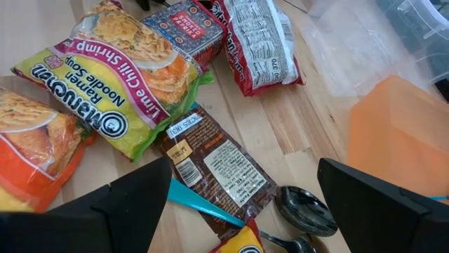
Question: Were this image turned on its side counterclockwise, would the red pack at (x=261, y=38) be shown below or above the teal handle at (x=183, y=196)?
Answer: Above.

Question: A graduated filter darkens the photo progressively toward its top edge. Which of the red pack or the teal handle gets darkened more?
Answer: The red pack.

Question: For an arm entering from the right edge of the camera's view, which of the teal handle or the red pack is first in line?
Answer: The red pack.

